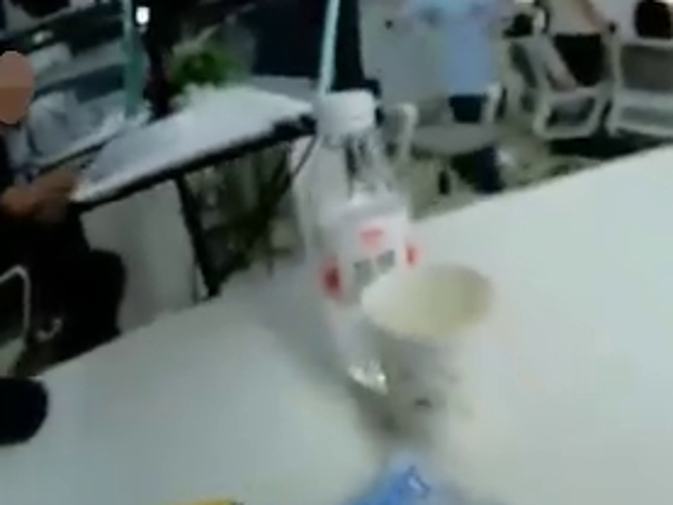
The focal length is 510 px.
Between the spot at pixel (404, 231) and the spot at pixel (443, 256), the one more in the foreground is the spot at pixel (404, 231).
The image puts the spot at pixel (183, 163) at a depth of 43.7 centimeters.
How much farther the spot at pixel (181, 430) is than the spot at pixel (489, 290) from the camera: 8.1 centimeters.
